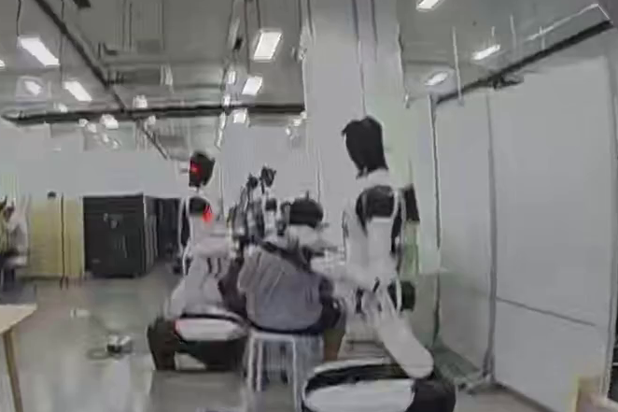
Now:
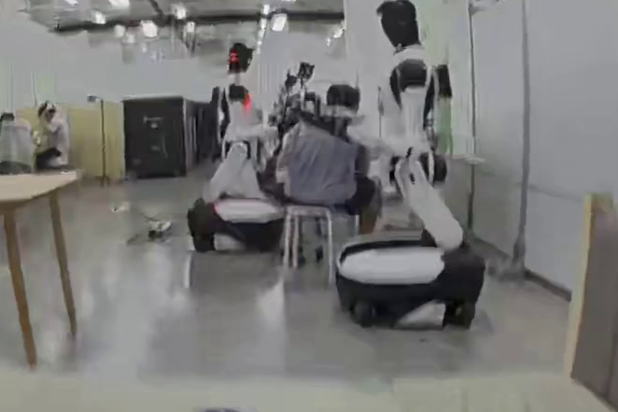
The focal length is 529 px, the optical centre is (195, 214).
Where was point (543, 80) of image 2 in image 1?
[511, 190]
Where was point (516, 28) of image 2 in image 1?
[482, 136]
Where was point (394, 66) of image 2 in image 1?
[360, 192]
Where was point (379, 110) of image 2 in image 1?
[344, 235]
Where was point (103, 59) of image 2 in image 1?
[64, 147]
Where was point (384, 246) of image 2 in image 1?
[351, 375]
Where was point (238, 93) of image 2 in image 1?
[199, 207]
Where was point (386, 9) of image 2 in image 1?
[352, 130]
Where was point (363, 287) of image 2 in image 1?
out of view
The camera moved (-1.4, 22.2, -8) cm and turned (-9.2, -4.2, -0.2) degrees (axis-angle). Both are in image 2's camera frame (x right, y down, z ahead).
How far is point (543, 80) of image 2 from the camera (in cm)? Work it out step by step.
In image 1: (511, 190)
Lens distortion: too large to triangulate
Depth: about 255.4 cm
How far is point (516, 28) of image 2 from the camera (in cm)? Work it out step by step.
In image 1: (482, 136)
Lens distortion: too large to triangulate
Depth: about 277.9 cm
